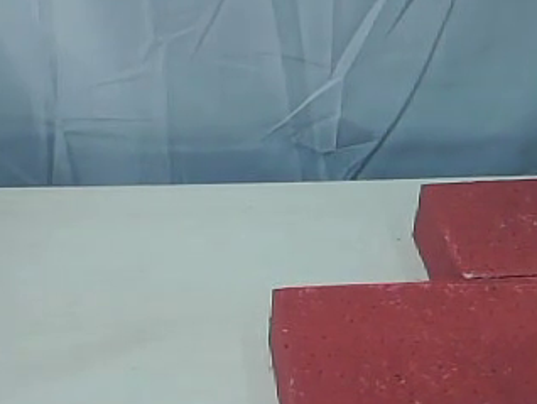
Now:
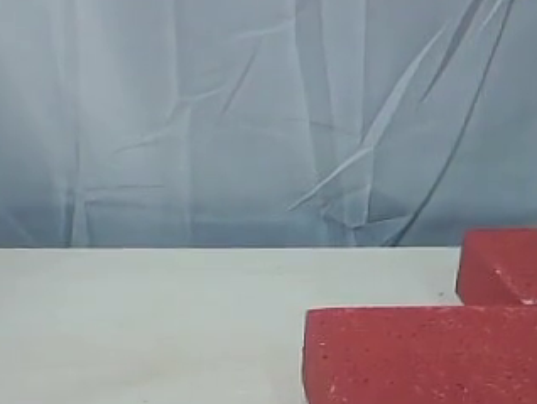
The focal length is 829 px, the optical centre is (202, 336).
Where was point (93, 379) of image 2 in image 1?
[85, 346]
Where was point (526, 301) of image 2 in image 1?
[466, 275]
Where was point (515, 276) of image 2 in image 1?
[461, 243]
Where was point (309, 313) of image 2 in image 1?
[275, 293]
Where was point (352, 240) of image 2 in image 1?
[322, 165]
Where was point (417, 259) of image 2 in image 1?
[380, 197]
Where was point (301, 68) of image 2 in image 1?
[273, 5]
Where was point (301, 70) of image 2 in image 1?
[273, 7]
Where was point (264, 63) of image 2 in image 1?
[236, 1]
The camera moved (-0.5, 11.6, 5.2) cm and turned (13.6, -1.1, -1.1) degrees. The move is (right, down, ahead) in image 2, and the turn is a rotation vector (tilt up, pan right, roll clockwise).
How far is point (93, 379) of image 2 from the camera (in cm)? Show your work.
Same point in image 1: (85, 346)
Lens distortion: small
With the camera's turn undone = (85, 346) rotated by (-13.6, 1.1, 1.1) degrees = (96, 545)
Disparity in y = 545 - 379 = 166 px
Pixels from centre = 545 - 336 = 209 px
Depth = (focal length * move down - pixels from centre * move ahead) / disparity = (829 * 11.6 - 209 * 5.2) / 166 = (9616.4 - 1086.8) / 166 = 8529.6 / 166 = 51.4 cm
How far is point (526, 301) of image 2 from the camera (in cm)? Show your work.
Same point in image 1: (466, 275)
Lens distortion: small
With the camera's turn undone = (466, 275) rotated by (-13.6, 1.1, 1.1) degrees = (486, 479)
Disparity in y = 479 - 301 = 178 px
Pixels from centre = 479 - 336 = 143 px
Depth = (focal length * move down - pixels from centre * move ahead) / disparity = (829 * 11.6 - 143 * 5.2) / 178 = (9616.4 - 743.6) / 178 = 8872.8 / 178 = 49.8 cm
